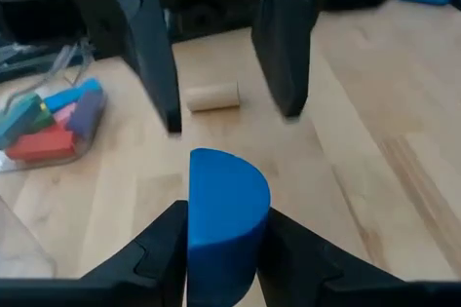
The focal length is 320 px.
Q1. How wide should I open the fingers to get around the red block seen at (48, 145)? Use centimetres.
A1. From the image, the width of the red block seen at (48, 145) is estimated at 3.1 cm.

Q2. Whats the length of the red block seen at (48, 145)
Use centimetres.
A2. The actual length of the red block seen at (48, 145) is close to 7.8 cm.

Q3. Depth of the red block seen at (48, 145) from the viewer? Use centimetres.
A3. The distance between the camera and the red block seen at (48, 145) comes out to 35.9 cm.

